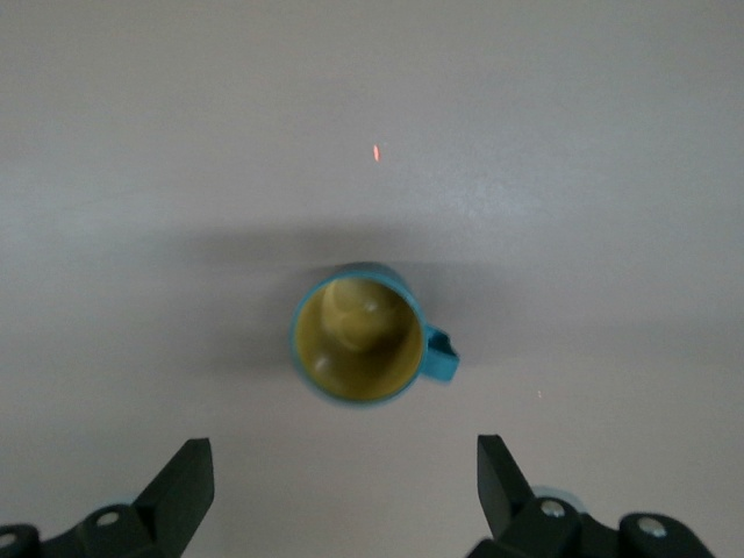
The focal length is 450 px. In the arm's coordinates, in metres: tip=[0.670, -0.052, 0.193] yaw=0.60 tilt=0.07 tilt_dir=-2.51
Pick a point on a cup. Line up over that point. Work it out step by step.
Cup: at (358, 337)
Where the gripper would land: (375, 327)
Error right in the picture ≈ -0.013 m
Error up in the picture ≈ -0.008 m
Picture right, in the arm's axes = (cos(yaw), sin(yaw)) = (cos(0.60), sin(0.60)) = (0.825, 0.565)
Picture up, in the arm's axes = (-sin(yaw), cos(yaw)) = (-0.565, 0.825)
Move = error right × picture right + error up × picture up = -0.013 × (0.825, 0.565) + (-0.008) × (-0.565, 0.825) = (-0.006, -0.014) m
Target = tip + move = (0.670, -0.052) + (-0.006, -0.014) = (0.664, -0.066) m
Length of the move = √((-0.006)² + (-0.014)²) = 0.015 m
Lined up before moving (within 0.02 m)? 0.015 < 0.02, so yes
